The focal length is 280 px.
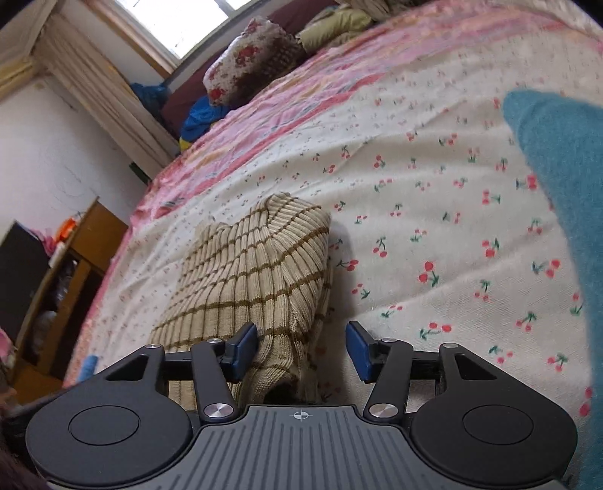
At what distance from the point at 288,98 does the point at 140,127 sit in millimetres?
1828

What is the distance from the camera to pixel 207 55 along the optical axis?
1.610 meters

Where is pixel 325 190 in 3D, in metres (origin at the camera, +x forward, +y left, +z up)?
(0.286, -0.024, 0.073)

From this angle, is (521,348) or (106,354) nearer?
(521,348)

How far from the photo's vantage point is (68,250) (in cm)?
105.6

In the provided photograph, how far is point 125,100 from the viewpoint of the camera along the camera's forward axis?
162.2cm

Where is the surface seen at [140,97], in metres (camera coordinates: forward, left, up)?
(1.716, 1.310, 1.317)

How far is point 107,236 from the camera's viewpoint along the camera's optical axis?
127.3cm

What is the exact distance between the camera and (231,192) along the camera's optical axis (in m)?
0.440

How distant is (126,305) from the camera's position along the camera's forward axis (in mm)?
461

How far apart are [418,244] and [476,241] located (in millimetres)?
41

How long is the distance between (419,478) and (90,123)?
9.177 feet

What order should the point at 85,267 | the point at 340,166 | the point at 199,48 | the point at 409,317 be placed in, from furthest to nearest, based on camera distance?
the point at 199,48 > the point at 85,267 > the point at 340,166 > the point at 409,317

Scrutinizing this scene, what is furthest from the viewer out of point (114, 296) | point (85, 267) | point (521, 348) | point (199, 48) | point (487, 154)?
point (199, 48)

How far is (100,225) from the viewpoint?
1.250m

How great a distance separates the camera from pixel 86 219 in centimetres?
117.9

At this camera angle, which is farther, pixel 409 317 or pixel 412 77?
pixel 412 77

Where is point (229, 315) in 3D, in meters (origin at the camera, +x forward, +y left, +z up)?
(0.153, 0.041, -0.031)

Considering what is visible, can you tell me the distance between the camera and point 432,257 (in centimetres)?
16.9

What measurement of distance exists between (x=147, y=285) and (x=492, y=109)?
55.5 cm

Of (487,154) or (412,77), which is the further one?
(412,77)

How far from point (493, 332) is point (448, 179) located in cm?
13.1

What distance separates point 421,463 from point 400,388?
0.085ft
